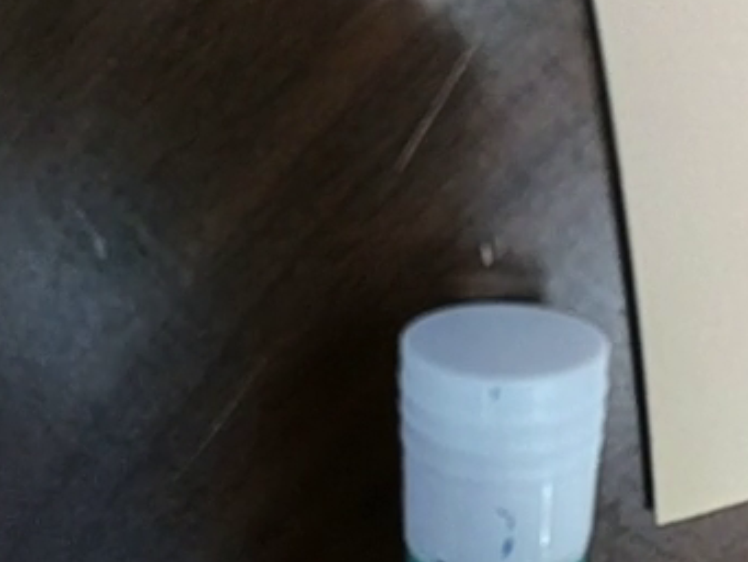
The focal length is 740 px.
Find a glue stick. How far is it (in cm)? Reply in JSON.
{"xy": [499, 501], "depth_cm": 6.5}
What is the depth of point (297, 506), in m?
0.084
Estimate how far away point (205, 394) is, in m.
0.079
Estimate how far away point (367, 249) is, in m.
0.076
